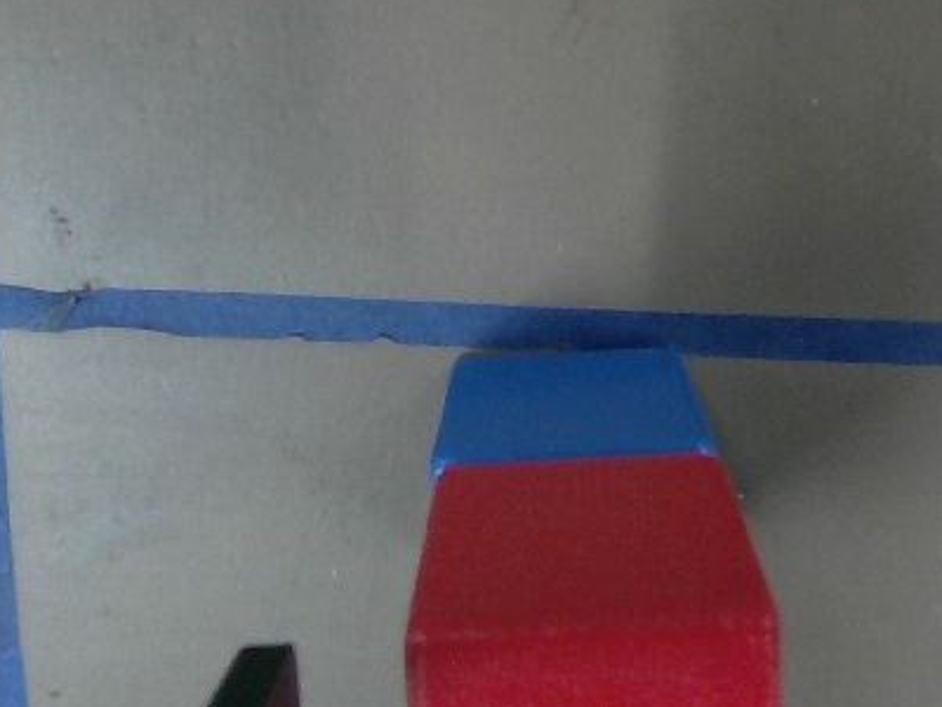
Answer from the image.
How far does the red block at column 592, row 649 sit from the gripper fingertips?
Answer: 2.0 centimeters
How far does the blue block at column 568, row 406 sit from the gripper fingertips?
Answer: 5.6 centimeters
